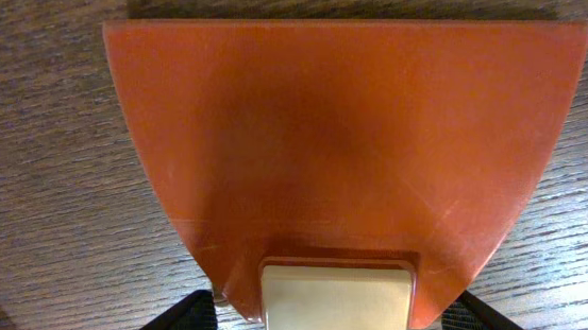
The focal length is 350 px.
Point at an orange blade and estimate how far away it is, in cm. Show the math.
Location: (346, 140)
Edge pixels: (146, 172), (540, 175)
Apparent size = sqrt((540 - 146)**2 + (175 - 172)**2) = 394 px
Physical size ~ 8.7 cm
Depth = focal length * physical size / apparent size = 350 * 8.7 / 394 = 7.7 cm
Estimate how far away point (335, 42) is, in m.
0.07
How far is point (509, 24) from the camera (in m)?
0.07
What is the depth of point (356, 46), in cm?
6.8
